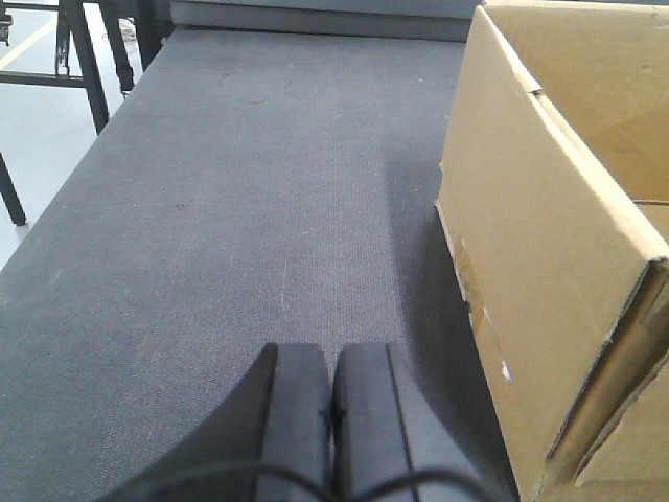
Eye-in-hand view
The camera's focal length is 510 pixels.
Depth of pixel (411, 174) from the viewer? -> About 23.9 in.
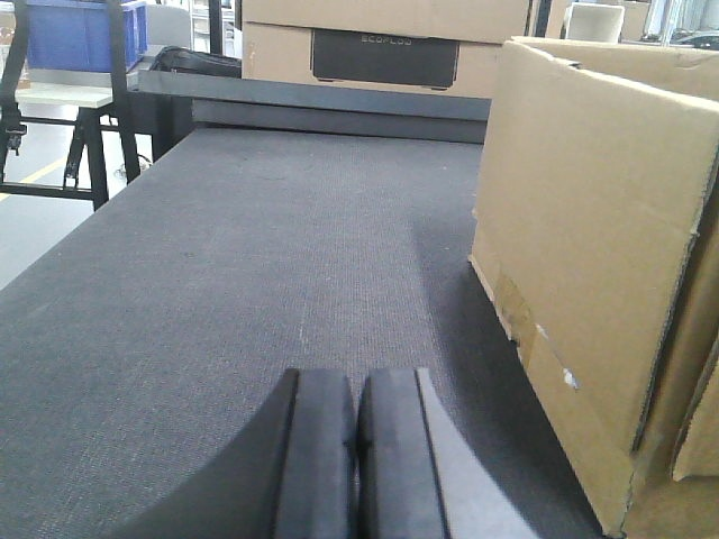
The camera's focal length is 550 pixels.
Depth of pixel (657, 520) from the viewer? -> About 9.9 in.
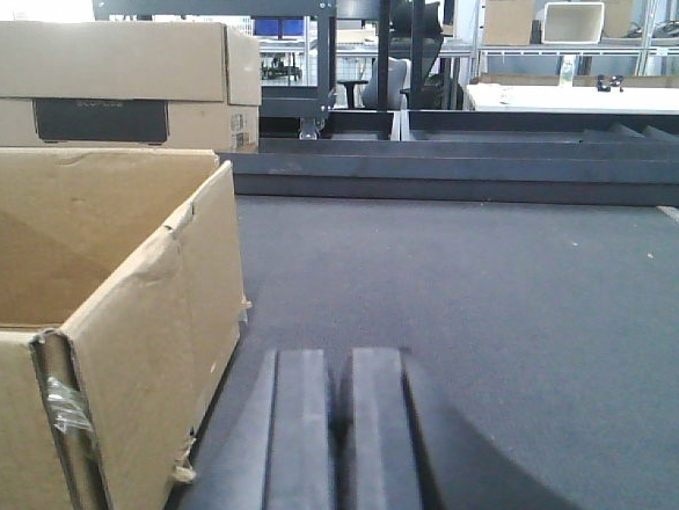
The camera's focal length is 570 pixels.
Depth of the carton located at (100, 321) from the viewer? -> About 11.3 in.
